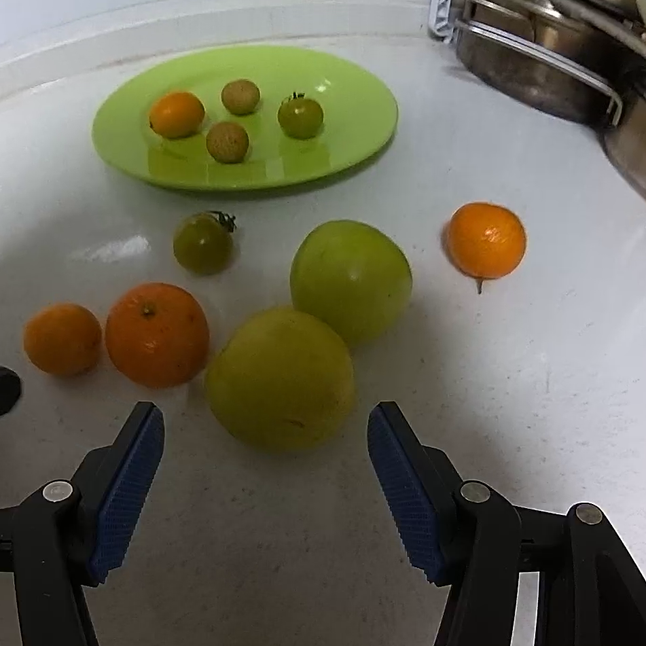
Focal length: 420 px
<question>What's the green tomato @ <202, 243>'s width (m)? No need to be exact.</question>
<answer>My estimate is 0.03m.</answer>
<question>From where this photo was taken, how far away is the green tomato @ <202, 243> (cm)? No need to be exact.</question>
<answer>I'd estimate 19cm.</answer>
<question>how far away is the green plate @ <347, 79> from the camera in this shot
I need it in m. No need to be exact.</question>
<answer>Close to 0.30m.</answer>
